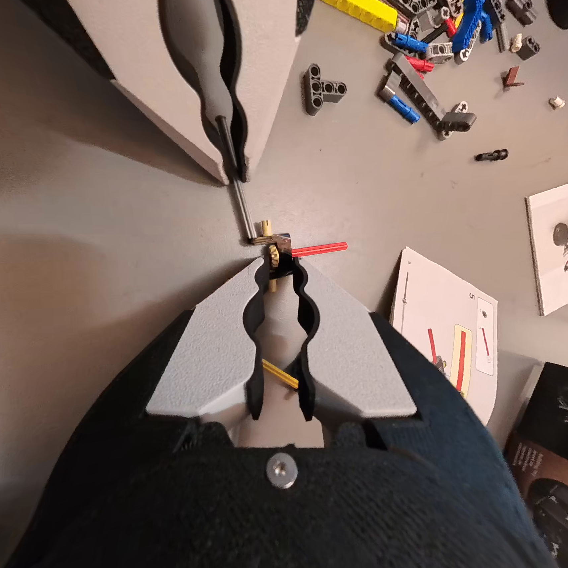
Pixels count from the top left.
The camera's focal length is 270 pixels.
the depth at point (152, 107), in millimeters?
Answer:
~90 mm.
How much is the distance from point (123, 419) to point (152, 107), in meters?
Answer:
~0.096 m.
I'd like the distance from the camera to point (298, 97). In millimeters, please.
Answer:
~154 mm.
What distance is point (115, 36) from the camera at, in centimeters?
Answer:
~7.3 cm.
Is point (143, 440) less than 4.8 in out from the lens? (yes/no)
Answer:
Yes.
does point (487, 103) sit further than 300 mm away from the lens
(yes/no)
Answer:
No.
